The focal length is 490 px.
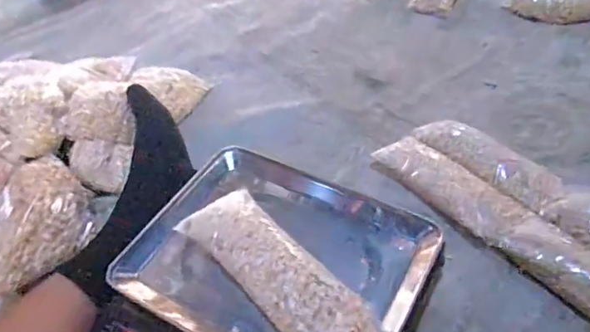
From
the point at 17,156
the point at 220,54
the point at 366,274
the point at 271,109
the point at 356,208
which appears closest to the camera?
the point at 366,274

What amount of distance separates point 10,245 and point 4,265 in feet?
0.084

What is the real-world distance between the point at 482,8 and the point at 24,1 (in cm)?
108.0

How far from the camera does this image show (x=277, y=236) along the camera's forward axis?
20.85 inches

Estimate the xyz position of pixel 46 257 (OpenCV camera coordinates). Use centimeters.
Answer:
(-33.2, 12.4, 70.4)

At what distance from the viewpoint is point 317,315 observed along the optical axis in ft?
1.607

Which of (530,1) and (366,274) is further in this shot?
(530,1)

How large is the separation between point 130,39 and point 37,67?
0.794 ft

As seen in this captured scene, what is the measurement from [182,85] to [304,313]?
579 millimetres

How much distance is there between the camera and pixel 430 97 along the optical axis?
90.4 centimetres

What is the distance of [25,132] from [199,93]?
11.37 inches

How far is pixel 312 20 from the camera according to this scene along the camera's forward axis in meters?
1.098

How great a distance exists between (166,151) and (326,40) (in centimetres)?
45.0

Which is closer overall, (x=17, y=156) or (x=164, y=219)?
(x=164, y=219)

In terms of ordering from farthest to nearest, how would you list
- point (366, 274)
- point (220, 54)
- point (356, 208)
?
point (220, 54) → point (356, 208) → point (366, 274)

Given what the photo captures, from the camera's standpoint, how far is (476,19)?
101.7 centimetres

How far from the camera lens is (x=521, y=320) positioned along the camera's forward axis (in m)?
0.611

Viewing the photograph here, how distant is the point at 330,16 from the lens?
3.572ft

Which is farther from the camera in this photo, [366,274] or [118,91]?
[118,91]

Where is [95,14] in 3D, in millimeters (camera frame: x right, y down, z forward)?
(-466, -359, 1220)

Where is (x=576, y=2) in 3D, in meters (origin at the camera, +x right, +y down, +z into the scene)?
(0.577, -0.338, 0.948)

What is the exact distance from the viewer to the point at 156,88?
36.06 inches

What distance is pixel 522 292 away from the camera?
0.614 meters
